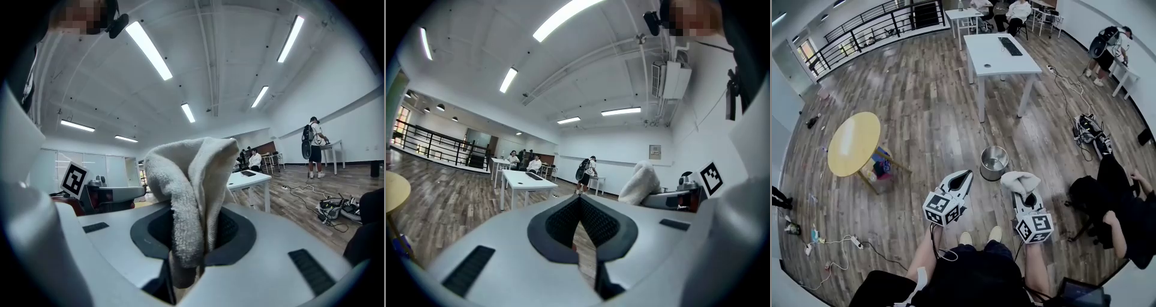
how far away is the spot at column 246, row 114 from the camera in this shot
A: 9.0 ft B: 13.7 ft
B: 13.7 ft
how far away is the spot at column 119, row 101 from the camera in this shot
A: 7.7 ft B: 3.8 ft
A: 7.7 ft
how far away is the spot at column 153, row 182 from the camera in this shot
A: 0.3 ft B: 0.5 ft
A: 0.3 ft
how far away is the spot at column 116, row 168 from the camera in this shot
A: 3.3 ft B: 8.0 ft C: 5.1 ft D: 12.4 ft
D: 12.4 ft
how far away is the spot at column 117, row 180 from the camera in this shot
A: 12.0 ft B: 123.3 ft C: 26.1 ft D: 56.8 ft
A: 12.0 ft
